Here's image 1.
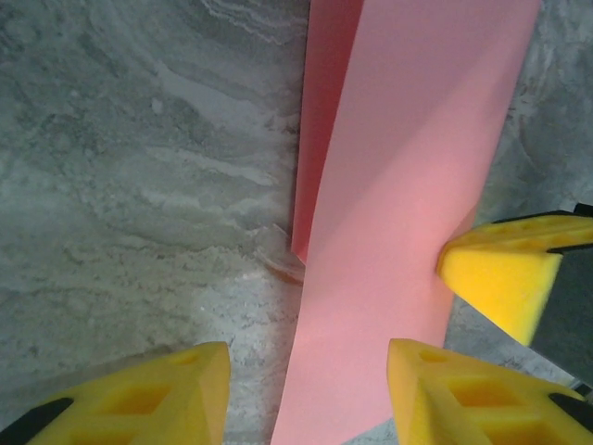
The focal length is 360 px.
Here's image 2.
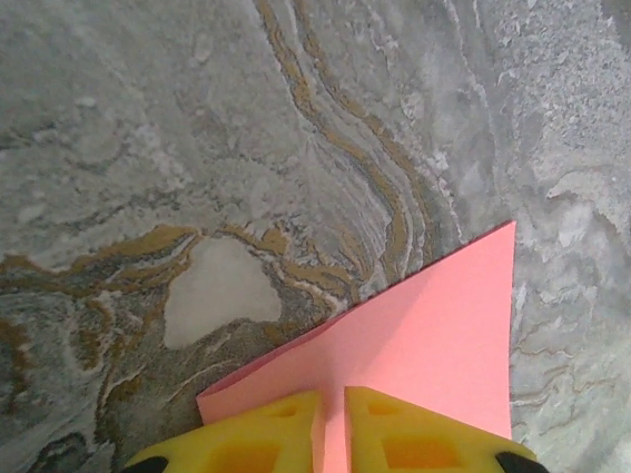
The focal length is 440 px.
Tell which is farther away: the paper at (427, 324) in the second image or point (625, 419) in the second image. Point (625, 419) in the second image
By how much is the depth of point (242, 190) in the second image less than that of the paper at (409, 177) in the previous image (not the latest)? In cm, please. 5.7cm
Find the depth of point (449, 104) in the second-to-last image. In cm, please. Approx. 12.8cm
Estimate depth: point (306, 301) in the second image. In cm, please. Approx. 8.4cm
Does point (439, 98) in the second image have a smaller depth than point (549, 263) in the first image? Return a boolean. True
